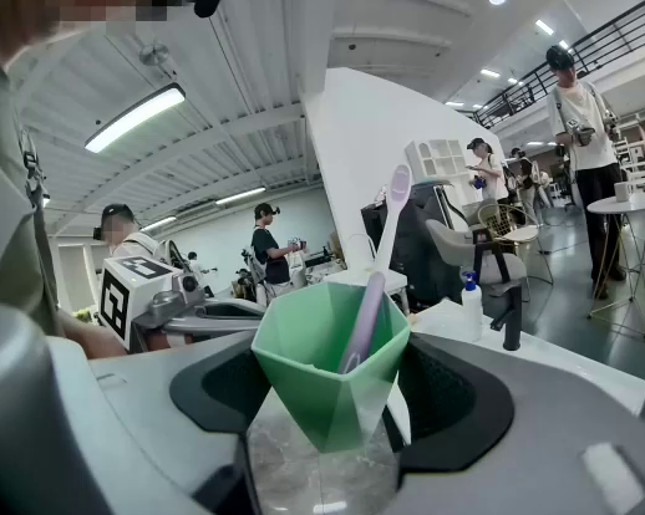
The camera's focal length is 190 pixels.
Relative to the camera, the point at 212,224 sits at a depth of 14ft.
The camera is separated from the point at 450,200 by 4ft.
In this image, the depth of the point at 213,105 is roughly 5ft.
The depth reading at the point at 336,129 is 5ft.
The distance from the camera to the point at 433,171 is 8ft.
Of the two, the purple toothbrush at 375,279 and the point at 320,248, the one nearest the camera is the purple toothbrush at 375,279.
